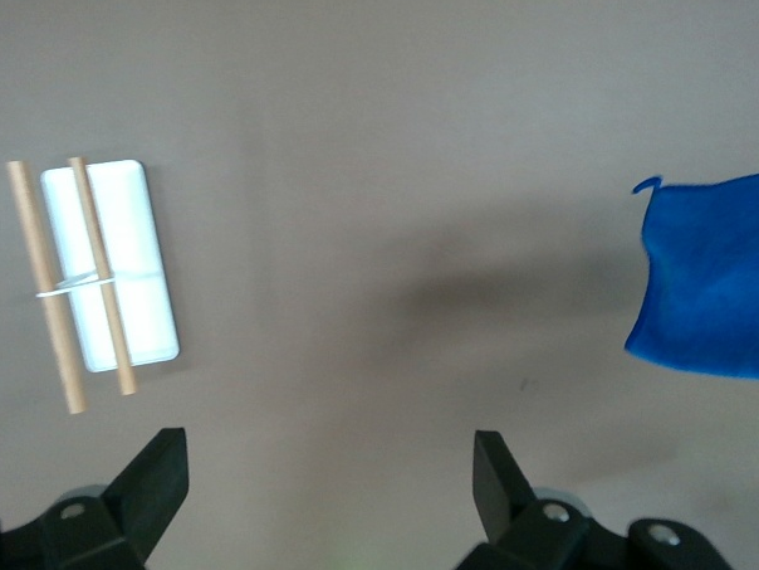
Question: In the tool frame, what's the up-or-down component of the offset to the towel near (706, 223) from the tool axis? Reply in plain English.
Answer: Offset is 3.3 in up.

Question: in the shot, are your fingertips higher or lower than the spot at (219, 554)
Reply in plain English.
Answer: The fingertips are higher in the shot.

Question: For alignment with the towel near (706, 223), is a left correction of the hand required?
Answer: no

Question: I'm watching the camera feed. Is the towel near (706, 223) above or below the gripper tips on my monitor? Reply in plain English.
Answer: In the image, the towel near (706, 223) is above the gripper tips.

